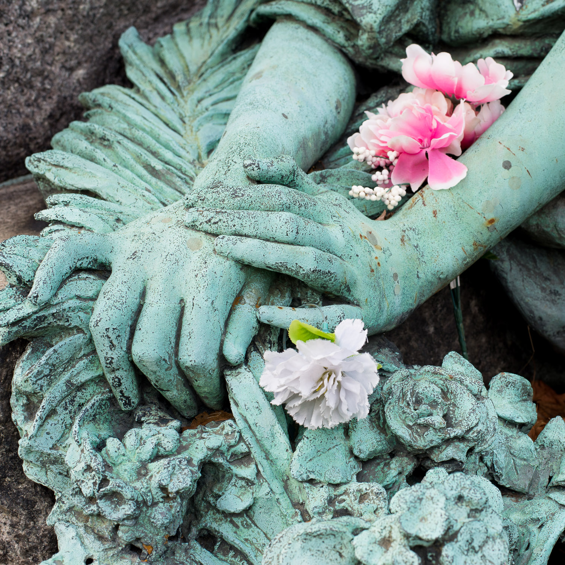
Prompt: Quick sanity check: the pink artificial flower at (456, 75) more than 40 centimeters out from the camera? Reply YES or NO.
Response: YES

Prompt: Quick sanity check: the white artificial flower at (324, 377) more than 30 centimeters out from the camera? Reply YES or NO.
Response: YES

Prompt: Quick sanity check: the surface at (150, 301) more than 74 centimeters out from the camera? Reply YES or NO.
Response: NO

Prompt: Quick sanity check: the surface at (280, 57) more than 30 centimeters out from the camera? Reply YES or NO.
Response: YES

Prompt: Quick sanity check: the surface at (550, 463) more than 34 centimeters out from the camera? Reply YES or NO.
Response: YES

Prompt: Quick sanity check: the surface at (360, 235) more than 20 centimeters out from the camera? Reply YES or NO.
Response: YES

